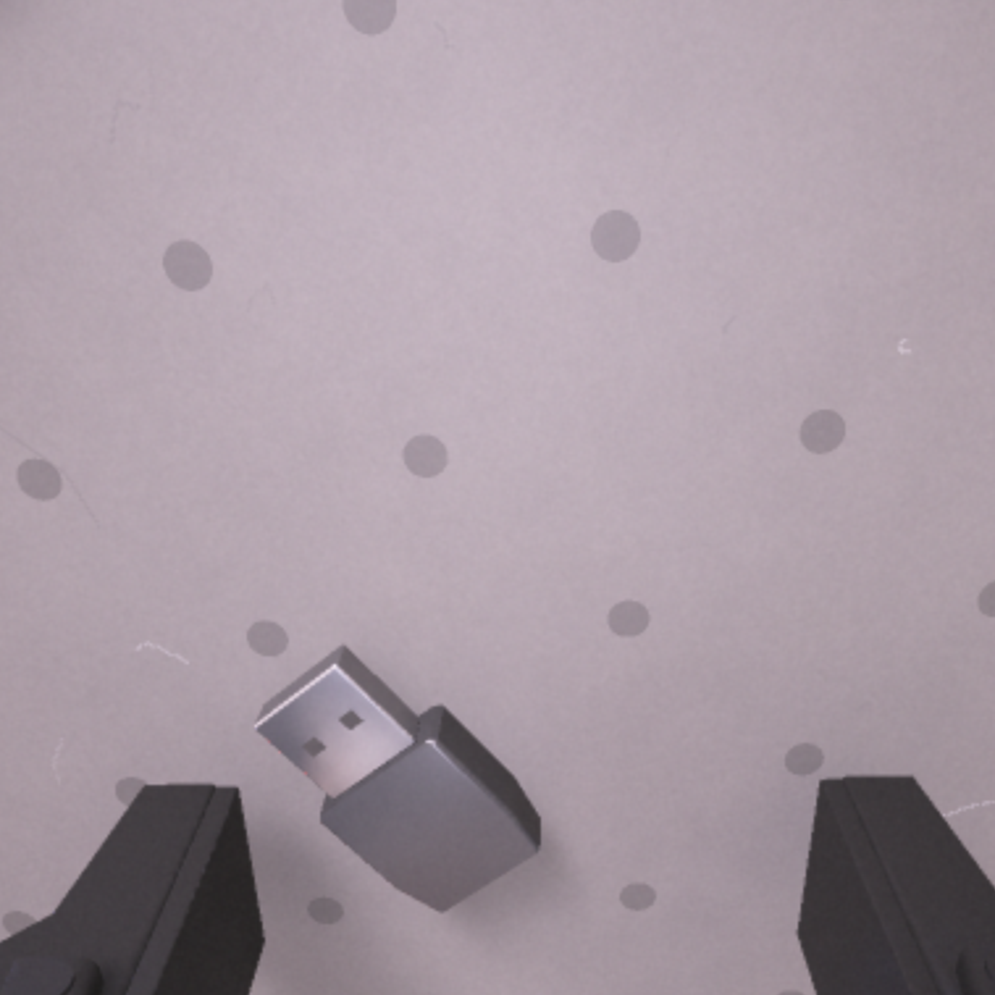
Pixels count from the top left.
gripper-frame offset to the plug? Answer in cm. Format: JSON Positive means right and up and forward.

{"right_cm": -1.3, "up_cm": 1.1, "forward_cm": -0.1}

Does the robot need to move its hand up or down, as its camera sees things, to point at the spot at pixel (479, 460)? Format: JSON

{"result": "up"}

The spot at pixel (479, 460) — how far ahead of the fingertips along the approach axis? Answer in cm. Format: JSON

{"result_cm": 0.7}

